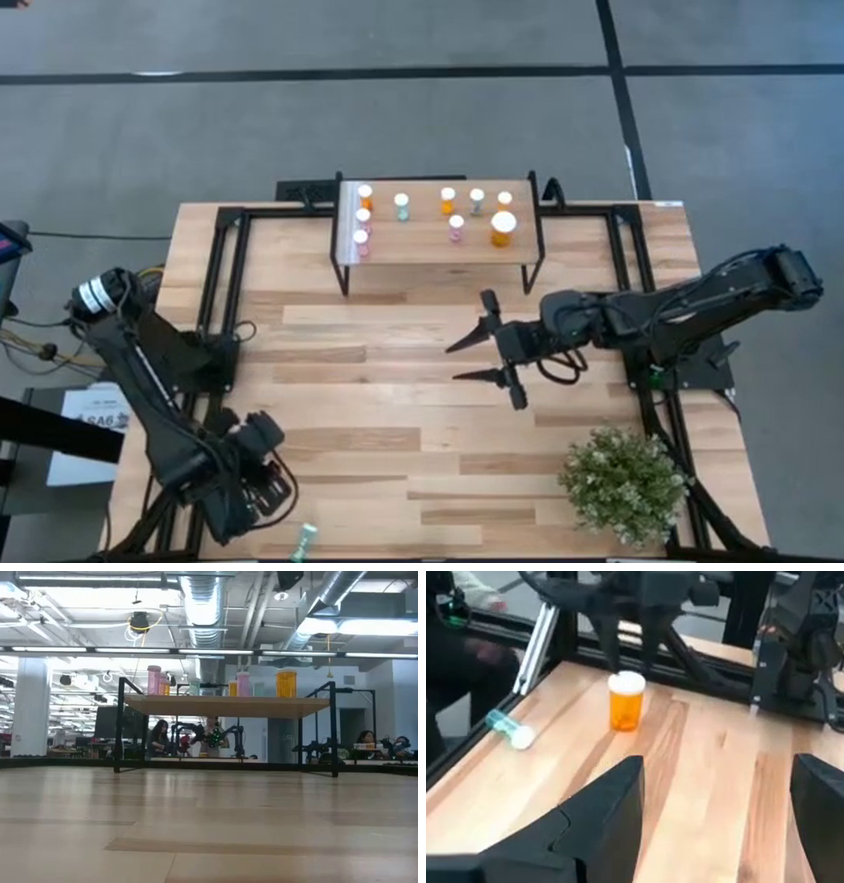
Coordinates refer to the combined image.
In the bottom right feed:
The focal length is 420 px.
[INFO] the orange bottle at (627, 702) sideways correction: 7.8 centimetres left
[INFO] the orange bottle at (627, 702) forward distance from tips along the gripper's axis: 39.0 centimetres
